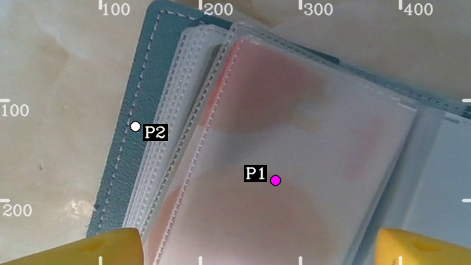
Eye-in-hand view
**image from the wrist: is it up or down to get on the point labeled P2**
up

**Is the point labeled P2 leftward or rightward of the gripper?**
left

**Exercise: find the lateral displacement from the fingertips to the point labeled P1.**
5 mm to the right

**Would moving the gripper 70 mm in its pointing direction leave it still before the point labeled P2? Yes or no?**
no

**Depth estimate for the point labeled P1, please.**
approximately 106 mm

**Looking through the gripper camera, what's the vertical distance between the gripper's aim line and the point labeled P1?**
8 mm up

